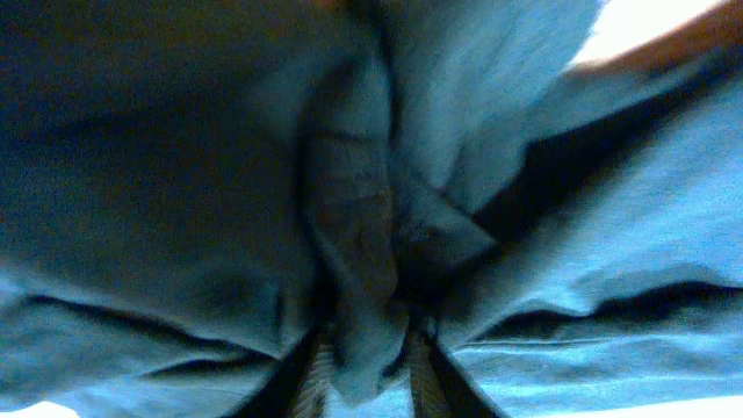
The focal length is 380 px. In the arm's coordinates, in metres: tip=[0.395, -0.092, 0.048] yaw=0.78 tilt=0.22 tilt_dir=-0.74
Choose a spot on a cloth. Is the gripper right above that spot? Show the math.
Cloth: at (388, 172)
Where the gripper would land: (369, 230)
Offset right in the image ≈ 0.006 m
Offset up in the image ≈ 0.018 m
Image right, in the arm's axes = (cos(yaw), sin(yaw)) = (cos(0.78), sin(0.78)) = (0.711, 0.703)
Image up, in the arm's axes = (-sin(yaw), cos(yaw)) = (-0.703, 0.711)
Move = offset right × image right + offset up × image up = 0.006 × (0.711, 0.703) + 0.018 × (-0.703, 0.711) = (-0.008, 0.017) m
Target = tip + move = (0.395, -0.092) + (-0.008, 0.017) = (0.387, -0.075) m
Length of the move = √((-0.008)² + 0.017²) = 0.019 m
Lined up (within 0.02 m)? 0.019 < 0.02, so yes
